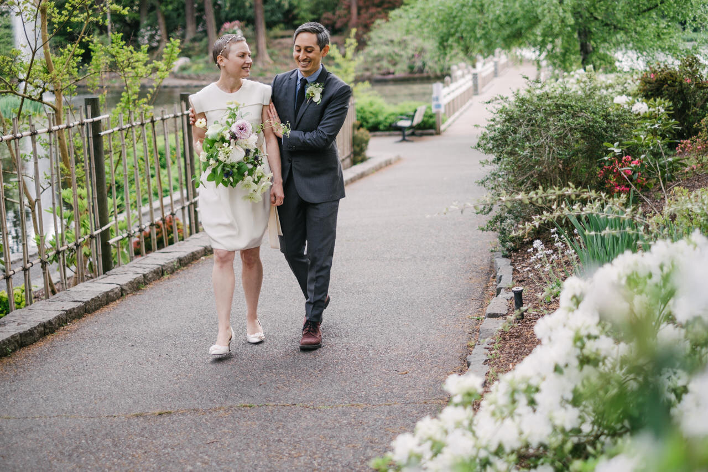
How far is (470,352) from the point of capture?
4660mm

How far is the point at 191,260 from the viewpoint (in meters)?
7.55

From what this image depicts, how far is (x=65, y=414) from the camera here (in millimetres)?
4016

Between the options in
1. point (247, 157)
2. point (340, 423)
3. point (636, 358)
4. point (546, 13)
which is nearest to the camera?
point (636, 358)

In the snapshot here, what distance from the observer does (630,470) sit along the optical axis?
5.30 ft

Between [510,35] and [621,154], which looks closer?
[621,154]

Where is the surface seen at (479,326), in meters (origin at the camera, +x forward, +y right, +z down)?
(5.09, 0.83, 0.60)

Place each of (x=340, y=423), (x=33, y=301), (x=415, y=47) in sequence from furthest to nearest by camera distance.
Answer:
(x=415, y=47), (x=33, y=301), (x=340, y=423)

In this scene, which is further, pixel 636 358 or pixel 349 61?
pixel 349 61

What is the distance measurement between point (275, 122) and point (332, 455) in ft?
7.00

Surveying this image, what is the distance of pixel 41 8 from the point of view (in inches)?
260

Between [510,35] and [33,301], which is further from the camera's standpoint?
[510,35]

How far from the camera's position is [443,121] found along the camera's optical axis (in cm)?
2225

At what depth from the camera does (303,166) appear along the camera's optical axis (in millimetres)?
4801

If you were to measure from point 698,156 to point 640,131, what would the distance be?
0.94 m

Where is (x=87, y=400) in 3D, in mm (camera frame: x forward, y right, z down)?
(4195, -1461, 899)

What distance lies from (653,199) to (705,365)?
5.27 metres

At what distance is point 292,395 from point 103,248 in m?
3.43

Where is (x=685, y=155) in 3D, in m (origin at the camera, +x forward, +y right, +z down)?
(8.63, 3.74, -0.91)

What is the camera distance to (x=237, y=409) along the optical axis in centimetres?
395

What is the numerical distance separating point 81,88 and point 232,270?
27.1 metres

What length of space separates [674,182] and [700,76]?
9.34ft

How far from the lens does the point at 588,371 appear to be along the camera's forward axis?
2.22 metres
